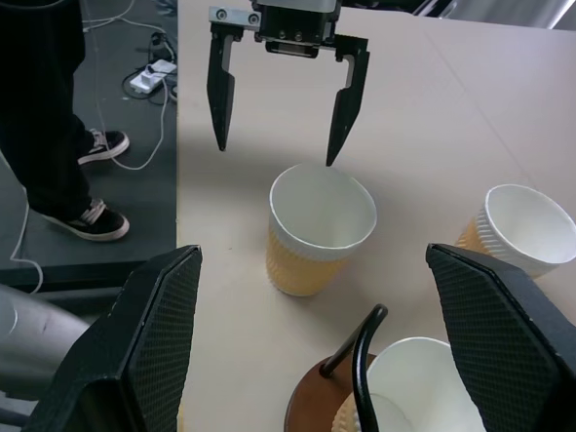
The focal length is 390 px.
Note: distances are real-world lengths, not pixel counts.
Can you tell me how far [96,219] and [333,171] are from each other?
109.6 cm

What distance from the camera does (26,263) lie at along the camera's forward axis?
3.621ft

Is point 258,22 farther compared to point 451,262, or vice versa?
point 258,22

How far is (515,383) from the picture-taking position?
6.8 centimetres

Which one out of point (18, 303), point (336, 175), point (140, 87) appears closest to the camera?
point (336, 175)

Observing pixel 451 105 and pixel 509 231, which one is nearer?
pixel 509 231

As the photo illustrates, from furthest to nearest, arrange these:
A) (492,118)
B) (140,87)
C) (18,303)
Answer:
(140,87) → (492,118) → (18,303)

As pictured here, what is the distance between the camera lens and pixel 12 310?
1.231ft

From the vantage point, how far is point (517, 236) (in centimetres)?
32.4

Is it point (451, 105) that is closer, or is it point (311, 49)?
point (311, 49)

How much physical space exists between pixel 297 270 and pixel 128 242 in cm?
108.1

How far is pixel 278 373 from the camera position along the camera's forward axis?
27.5 cm

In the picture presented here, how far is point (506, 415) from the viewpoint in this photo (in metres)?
0.071

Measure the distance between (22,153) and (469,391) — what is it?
3.532 ft

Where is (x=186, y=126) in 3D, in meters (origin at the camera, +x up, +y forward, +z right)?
(0.097, 0.412, -0.109)

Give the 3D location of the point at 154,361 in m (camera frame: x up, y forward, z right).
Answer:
(-0.025, 0.066, -0.023)

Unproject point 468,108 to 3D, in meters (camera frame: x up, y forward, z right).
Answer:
(0.147, 0.534, 0.246)

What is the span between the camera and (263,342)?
28.8cm

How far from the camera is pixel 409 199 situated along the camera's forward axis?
0.405m

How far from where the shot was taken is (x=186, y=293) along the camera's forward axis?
8.9 centimetres

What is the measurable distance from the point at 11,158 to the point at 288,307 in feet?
3.061

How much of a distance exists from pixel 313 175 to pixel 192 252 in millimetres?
197

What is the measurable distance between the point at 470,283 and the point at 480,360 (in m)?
0.016
